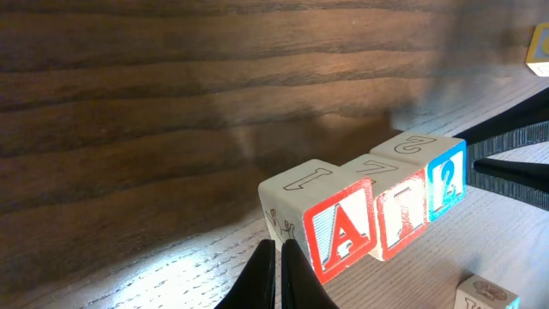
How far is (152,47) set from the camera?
8.1 cm

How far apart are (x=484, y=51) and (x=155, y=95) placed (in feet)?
0.643

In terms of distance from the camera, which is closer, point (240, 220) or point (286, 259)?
point (286, 259)

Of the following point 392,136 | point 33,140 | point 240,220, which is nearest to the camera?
point 33,140

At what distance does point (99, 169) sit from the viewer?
0.263 ft

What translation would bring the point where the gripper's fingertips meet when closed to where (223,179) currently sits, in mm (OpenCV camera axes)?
(-18, -25, 5)

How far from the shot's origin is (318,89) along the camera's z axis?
11.4cm

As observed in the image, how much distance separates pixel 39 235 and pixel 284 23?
0.101 metres

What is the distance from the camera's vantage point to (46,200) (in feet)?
0.247

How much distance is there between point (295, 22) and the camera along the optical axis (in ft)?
0.338

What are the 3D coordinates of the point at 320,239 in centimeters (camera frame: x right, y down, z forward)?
(1.4, 2.6, 8.8)

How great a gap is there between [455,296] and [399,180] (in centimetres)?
18.3

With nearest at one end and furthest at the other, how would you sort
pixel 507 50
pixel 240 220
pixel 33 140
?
pixel 33 140
pixel 240 220
pixel 507 50

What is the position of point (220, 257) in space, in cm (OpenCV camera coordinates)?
(-2.1, 3.9, 10.6)

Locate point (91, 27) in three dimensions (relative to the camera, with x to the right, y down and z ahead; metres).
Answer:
(-0.049, -0.034, 0.073)

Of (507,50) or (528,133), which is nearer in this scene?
(528,133)

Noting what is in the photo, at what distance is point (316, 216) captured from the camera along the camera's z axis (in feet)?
0.280

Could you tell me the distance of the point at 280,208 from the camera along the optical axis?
0.308ft

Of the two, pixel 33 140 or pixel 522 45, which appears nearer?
pixel 33 140

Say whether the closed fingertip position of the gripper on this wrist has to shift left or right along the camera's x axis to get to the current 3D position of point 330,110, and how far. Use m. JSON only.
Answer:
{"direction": "right", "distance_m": 0.024}

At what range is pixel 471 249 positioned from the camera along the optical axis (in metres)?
0.219

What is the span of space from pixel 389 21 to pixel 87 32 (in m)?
0.119

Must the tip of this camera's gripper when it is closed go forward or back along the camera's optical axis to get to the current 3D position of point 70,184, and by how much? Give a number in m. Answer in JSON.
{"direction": "back", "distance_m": 0.018}

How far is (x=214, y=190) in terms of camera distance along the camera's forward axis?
0.100 metres

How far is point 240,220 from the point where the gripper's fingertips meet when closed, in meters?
0.020

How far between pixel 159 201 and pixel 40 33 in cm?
5.4

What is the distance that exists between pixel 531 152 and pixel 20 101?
342mm
